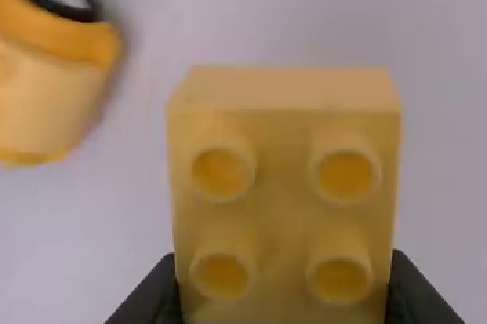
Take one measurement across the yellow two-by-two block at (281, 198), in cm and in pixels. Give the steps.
True size: about 3.1 cm
Opposite edges: (173, 197), (395, 200)
Size in the image = sqrt((395 - 173)^2 + (200 - 197)^2) = 222 px
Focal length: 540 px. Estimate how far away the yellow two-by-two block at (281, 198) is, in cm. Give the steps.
Distance = focal length * true size / size in the image = 540 * 3.1 / 222 = 7.5 cm
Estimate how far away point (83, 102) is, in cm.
17.6
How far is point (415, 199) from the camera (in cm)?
20.2
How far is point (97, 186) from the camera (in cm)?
21.0
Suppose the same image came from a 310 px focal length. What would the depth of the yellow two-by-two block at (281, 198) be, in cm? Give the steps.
Distance = focal length * true size / size in the image = 310 * 3.1 / 222 = 4.3 cm
